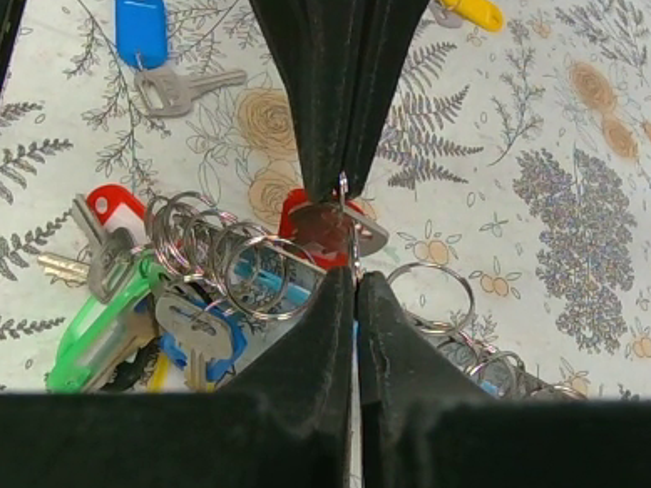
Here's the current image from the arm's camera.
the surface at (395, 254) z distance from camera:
11.8 inches
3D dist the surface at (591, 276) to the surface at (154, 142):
9.2 inches
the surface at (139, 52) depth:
11.0 inches
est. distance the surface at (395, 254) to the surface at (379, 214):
0.8 inches
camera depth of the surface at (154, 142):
10.8 inches
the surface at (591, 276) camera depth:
13.6 inches
